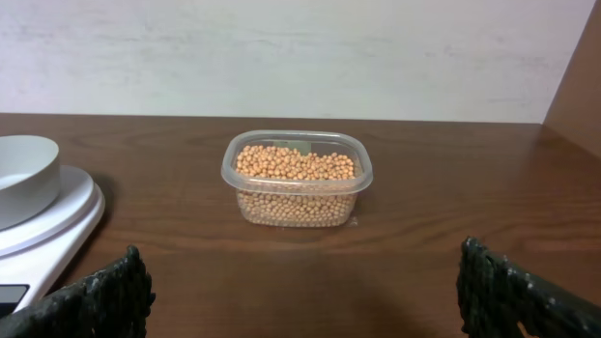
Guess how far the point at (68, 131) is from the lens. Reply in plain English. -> The z-distance from the camera to the point at (68, 131) is 21.1 inches.
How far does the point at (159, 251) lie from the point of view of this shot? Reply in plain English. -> The picture puts the point at (159, 251) at a depth of 12.5 inches.
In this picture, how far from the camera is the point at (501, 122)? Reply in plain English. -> The estimated depth of the point at (501, 122) from the camera is 25.8 inches.
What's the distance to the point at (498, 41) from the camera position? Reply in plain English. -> Measured from the camera, the point at (498, 41) is 22.7 inches away.
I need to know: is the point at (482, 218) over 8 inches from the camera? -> yes
